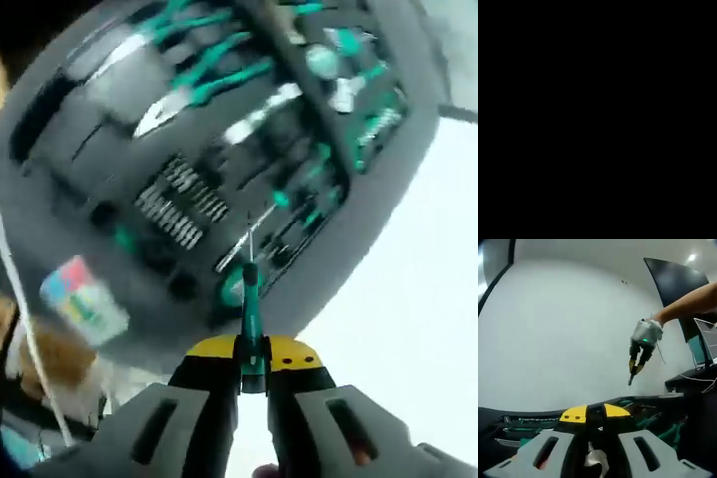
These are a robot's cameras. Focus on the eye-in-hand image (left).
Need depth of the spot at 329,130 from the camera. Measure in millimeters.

Roughly 228 millimeters.

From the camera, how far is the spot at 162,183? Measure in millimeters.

Roughly 183 millimeters.

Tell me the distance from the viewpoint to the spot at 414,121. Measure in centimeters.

Roughly 35.1 centimeters.

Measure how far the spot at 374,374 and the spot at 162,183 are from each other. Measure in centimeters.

Roughly 48.4 centimeters.

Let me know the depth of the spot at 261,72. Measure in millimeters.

Roughly 171 millimeters.

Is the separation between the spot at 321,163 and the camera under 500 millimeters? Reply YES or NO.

YES.

